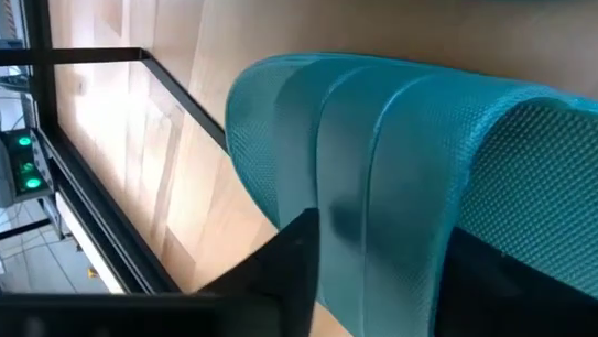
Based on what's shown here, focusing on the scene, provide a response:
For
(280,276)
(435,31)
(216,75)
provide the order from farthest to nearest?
(216,75) > (435,31) > (280,276)

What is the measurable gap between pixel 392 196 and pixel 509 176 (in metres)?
0.037

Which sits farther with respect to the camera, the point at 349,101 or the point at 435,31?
the point at 435,31

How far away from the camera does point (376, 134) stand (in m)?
0.086

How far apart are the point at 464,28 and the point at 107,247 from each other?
41.3cm

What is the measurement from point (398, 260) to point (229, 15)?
0.176m

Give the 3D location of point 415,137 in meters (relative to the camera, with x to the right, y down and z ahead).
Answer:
(0.026, -0.007, 0.079)

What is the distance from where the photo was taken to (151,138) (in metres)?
0.304

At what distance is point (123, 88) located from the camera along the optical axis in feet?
1.033

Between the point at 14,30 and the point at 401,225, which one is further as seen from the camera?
the point at 14,30

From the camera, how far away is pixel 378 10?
5.63 inches

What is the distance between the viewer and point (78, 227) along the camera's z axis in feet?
1.640

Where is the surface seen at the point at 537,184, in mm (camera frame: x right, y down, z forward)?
(63, 4, 90)

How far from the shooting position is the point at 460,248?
0.230 feet

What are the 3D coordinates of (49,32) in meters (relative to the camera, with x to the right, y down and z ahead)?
(-0.263, -0.144, 0.390)

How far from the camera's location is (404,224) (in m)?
0.080

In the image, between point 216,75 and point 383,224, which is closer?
point 383,224

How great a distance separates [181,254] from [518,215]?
289mm

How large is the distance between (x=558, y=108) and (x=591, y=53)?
0.107 feet

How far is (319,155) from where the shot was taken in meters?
0.103

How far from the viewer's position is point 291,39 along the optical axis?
0.177m

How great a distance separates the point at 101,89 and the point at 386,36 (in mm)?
301

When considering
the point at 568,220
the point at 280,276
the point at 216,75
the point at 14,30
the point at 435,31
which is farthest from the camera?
the point at 14,30
